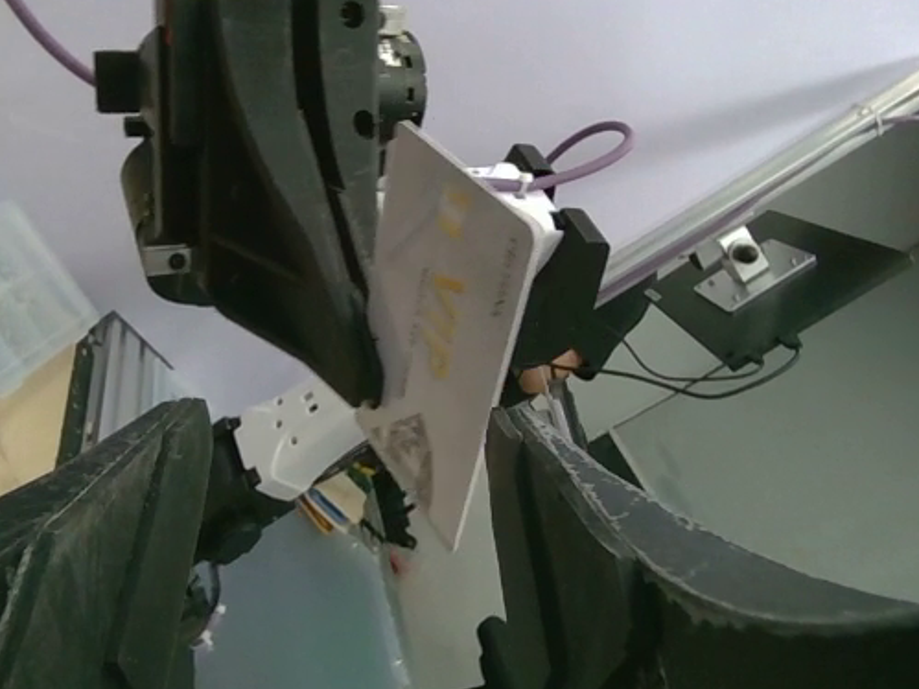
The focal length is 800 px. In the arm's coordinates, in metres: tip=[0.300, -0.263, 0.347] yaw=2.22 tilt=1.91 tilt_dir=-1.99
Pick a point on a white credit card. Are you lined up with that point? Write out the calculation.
White credit card: at (459, 249)
Where the gripper would land if it went straight down: (346, 416)
Offset right in the picture ≈ -0.008 m (as if seen from straight overhead; perspective puts the point's pixel right of the landing spot)
Offset up in the picture ≈ 0.022 m
Picture right, in the arm's axes = (cos(yaw), sin(yaw)) = (cos(2.22), sin(2.22)) = (-0.605, 0.797)
Picture up, in the arm's axes = (-sin(yaw), cos(yaw)) = (-0.797, -0.605)
Move = offset right × picture right + offset up × picture up = -0.008 × (-0.605, 0.797) + 0.022 × (-0.797, -0.605) = (-0.013, -0.020) m
Target = tip + move = (0.300, -0.263) + (-0.013, -0.020) = (0.287, -0.283) m
Length of the move = √((-0.013)² + (-0.020)²) = 0.024 m
Lined up (within 0.02 m)? 0.024 ≥ 0.02, so no
